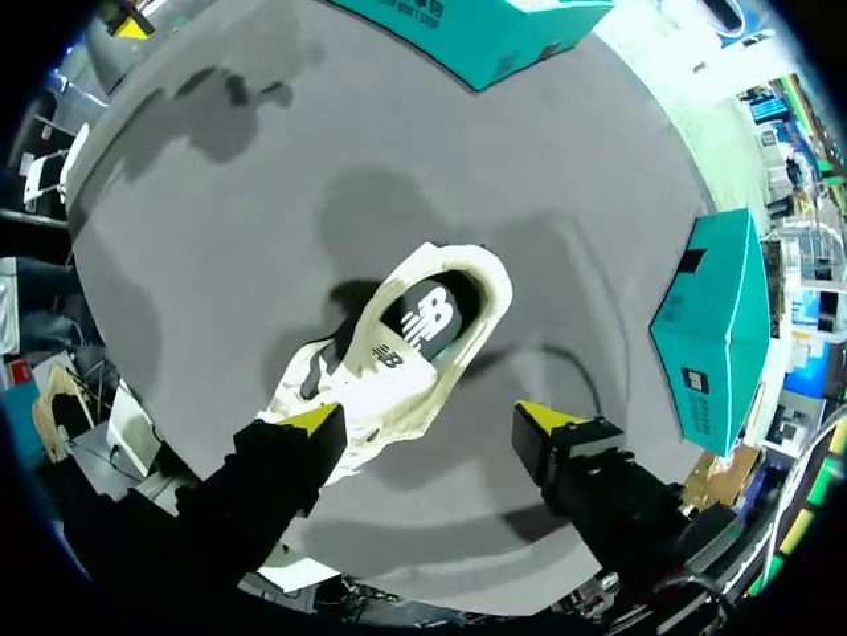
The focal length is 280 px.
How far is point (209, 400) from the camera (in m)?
0.237
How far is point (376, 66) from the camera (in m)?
0.245
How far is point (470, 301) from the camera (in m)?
0.232
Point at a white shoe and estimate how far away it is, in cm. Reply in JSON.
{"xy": [392, 376], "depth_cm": 18.2}
